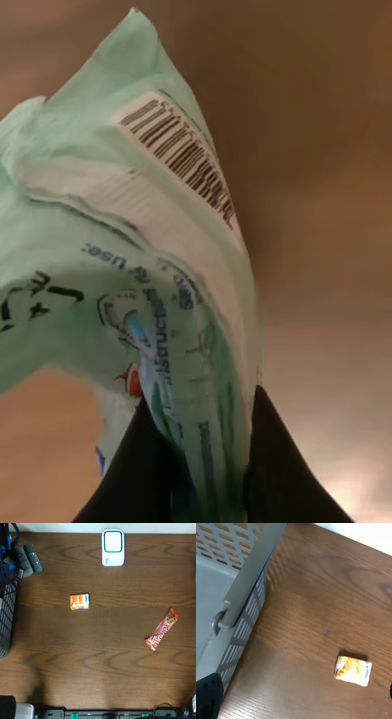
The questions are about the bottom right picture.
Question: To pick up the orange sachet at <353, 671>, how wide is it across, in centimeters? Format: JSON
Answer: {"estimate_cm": 5.4}

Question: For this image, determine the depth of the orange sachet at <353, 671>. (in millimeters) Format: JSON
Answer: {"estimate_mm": 388}

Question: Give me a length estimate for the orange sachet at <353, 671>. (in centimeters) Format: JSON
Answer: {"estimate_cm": 7.7}

